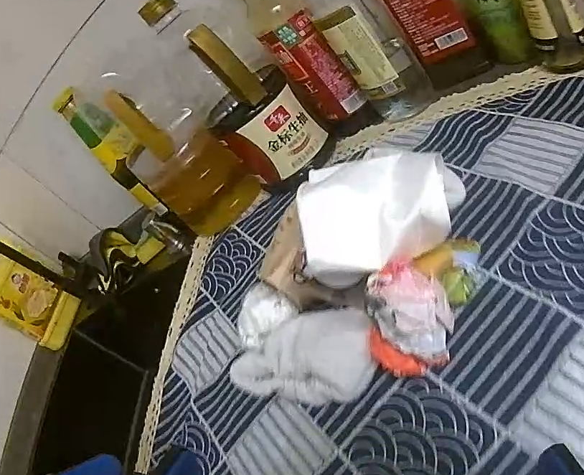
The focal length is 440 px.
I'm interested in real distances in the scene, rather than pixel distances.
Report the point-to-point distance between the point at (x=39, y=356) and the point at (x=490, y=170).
roughly 842 millimetres
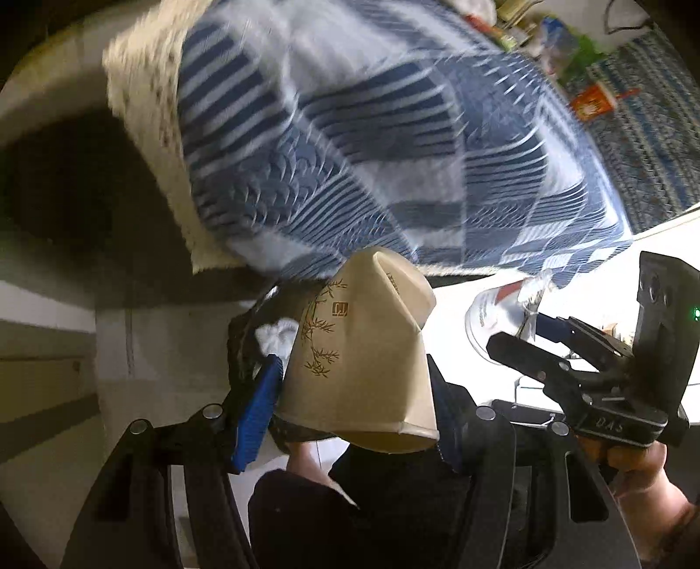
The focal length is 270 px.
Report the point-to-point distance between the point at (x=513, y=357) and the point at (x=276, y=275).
roughly 252 millimetres
